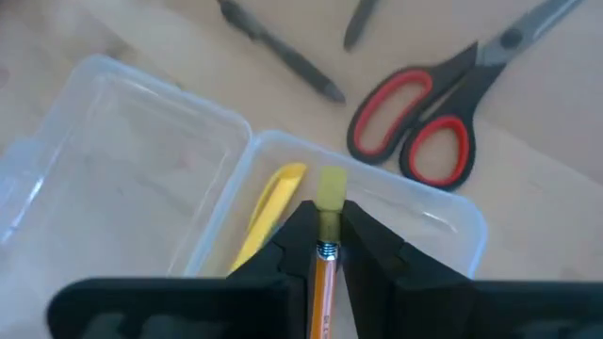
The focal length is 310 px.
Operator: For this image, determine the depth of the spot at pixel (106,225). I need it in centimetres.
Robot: 22.3
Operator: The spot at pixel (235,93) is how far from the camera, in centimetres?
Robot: 22.3
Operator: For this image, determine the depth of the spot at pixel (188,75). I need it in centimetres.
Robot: 23.9
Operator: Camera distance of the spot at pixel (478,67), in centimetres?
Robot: 17.6
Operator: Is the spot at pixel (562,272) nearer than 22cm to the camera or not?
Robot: yes
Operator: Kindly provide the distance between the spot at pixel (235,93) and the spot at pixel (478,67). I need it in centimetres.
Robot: 15.9
